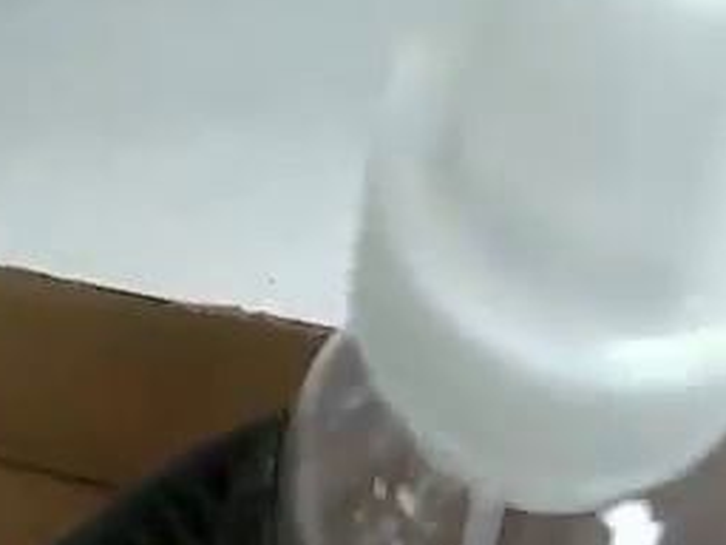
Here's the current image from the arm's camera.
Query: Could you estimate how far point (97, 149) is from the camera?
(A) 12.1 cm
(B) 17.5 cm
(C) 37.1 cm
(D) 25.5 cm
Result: D
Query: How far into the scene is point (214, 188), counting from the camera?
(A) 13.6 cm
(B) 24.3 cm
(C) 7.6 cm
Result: B
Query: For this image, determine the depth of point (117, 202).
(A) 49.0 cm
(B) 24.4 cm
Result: B
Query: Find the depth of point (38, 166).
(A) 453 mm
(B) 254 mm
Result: B
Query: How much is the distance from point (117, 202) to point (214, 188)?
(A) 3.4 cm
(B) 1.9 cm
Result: B
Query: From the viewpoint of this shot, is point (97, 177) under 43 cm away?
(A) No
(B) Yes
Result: B
